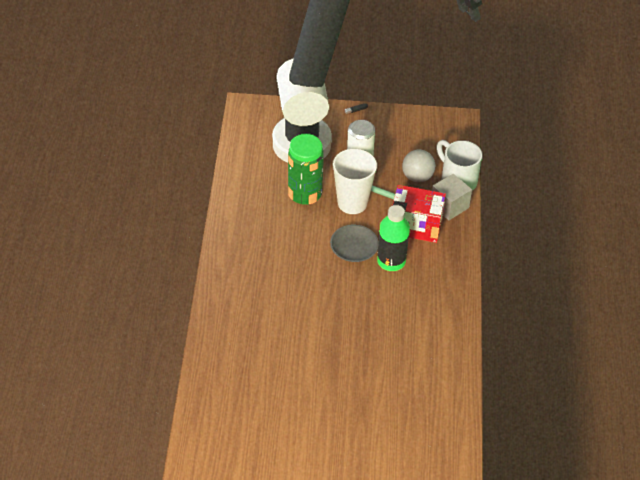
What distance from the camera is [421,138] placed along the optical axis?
2.794m

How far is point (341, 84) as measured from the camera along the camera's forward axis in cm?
393.9

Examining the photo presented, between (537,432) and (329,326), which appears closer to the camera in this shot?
(329,326)

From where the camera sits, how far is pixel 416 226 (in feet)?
8.491

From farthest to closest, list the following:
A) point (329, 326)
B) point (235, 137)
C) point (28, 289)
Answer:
point (28, 289), point (235, 137), point (329, 326)

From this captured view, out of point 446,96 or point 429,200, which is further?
point 446,96

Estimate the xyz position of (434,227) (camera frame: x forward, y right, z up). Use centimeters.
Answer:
(257.8, 22.2, 2.4)

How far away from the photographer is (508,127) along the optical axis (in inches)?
151.12

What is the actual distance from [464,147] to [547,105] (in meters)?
1.280

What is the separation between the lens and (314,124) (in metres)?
2.691

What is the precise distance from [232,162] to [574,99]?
1.525m

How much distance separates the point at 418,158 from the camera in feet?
8.750

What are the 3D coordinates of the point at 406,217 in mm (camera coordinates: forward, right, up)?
(2575, 168, 44)

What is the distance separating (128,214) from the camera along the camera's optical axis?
3.595m

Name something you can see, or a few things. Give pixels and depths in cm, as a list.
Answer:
- box (421,211): 256.1 cm
- cup (354,179): 266.6 cm

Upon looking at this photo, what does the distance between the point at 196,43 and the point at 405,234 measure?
174.0cm

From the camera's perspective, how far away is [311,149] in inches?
101.29

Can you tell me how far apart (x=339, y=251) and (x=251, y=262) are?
0.172m
